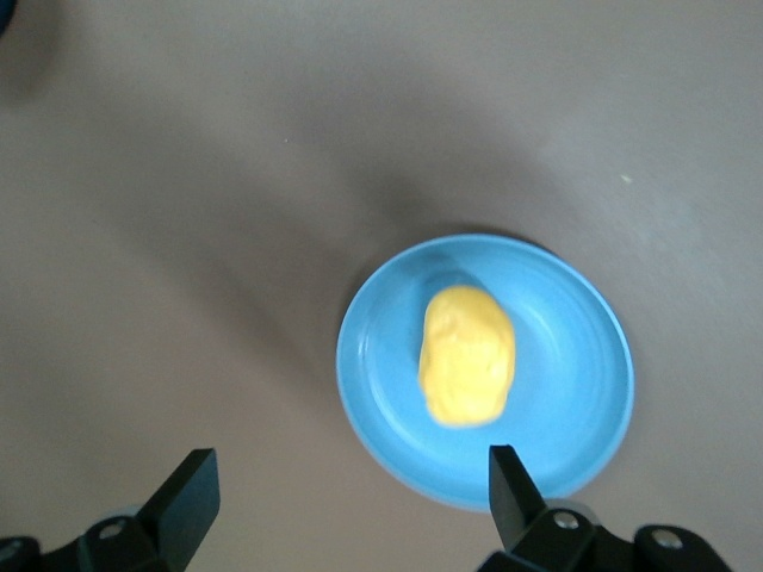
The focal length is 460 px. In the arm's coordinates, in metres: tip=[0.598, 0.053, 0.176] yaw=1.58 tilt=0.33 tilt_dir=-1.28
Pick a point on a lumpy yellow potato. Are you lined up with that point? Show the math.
Lumpy yellow potato: pixel (467, 360)
Spot straight below the gripper: (428, 347)
Gap right in the picture ≈ 0.024 m
Gap up in the picture ≈ -0.005 m
Picture right, in the arm's axes = (cos(yaw), sin(yaw)) = (cos(1.58), sin(1.58)) = (-0.009, 1.000)
Picture up, in the arm's axes = (-sin(yaw), cos(yaw)) = (-1.000, -0.009)
Move = gap right × picture right + gap up × picture up = 0.024 × (-0.009, 1.000) + (-0.005) × (-1.000, -0.009) = (0.005, 0.024) m
Goal = tip + move = (0.598, 0.053) + (0.005, 0.024) = (0.603, 0.077) m
Length of the move = √(0.005² + 0.024²) = 0.025 m
Lined up (within 0.02 m)? 0.025 ≥ 0.02, so no
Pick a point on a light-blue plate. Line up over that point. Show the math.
Light-blue plate: pixel (565, 417)
Spot straight below the gripper: (428, 347)
Gap right in the picture ≈ 0.083 m
Gap up in the picture ≈ -0.056 m
Picture right, in the arm's axes = (cos(yaw), sin(yaw)) = (cos(1.58), sin(1.58)) = (-0.009, 1.000)
Picture up, in the arm's axes = (-sin(yaw), cos(yaw)) = (-1.000, -0.009)
Move = gap right × picture right + gap up × picture up = 0.083 × (-0.009, 1.000) + (-0.056) × (-1.000, -0.009) = (0.055, 0.084) m
Goal = tip + move = (0.598, 0.053) + (0.055, 0.084) = (0.653, 0.137) m
Length of the move = √(0.055² + 0.084²) = 0.100 m
Lined up before moving (within 0.02 m)? 0.100 ≥ 0.02, so no
